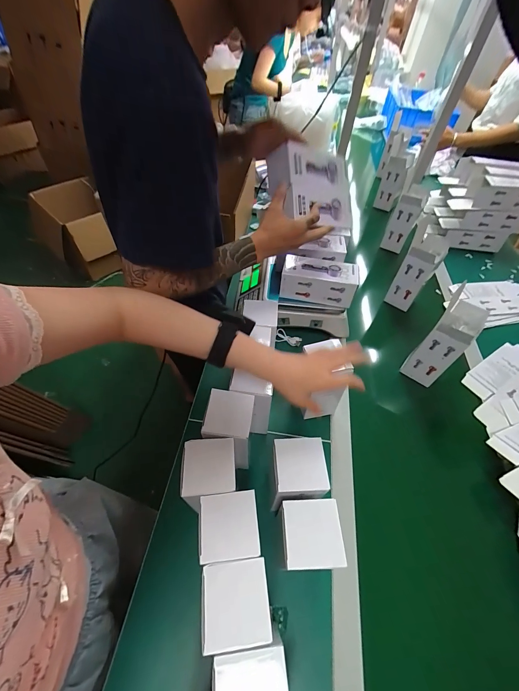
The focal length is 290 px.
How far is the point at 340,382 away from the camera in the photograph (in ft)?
1.300

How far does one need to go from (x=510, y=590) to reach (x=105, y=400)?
164.9cm

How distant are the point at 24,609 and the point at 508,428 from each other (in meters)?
0.789

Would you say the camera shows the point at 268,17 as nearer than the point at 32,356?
No

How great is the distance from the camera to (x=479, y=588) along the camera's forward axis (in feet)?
1.770

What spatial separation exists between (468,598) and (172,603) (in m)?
0.538

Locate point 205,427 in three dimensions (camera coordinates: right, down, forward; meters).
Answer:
(-0.080, 0.120, 0.425)

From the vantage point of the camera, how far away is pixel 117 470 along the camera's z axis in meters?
1.067

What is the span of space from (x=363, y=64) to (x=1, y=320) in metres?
1.307

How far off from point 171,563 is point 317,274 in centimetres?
59.3

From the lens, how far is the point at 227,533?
1.147 feet

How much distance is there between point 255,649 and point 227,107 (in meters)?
2.260

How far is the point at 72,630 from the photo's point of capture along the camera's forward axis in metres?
0.279

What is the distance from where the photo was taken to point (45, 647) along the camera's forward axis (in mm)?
240

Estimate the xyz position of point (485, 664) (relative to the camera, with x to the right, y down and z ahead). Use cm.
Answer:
(36.8, 52.0, 47.1)

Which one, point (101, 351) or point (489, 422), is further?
point (101, 351)

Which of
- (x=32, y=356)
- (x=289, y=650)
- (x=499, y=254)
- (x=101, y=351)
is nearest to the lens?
(x=32, y=356)

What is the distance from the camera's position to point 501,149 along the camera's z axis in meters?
1.173

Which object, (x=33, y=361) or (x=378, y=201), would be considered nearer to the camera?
(x=33, y=361)

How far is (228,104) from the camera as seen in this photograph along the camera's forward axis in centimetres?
167.7

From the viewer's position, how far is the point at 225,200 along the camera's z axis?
83.1cm

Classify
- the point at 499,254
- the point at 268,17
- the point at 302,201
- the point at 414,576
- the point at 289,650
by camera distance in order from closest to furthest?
the point at 268,17 → the point at 289,650 → the point at 302,201 → the point at 414,576 → the point at 499,254

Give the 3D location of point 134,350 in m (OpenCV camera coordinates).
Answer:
(-0.667, 0.026, 1.547)
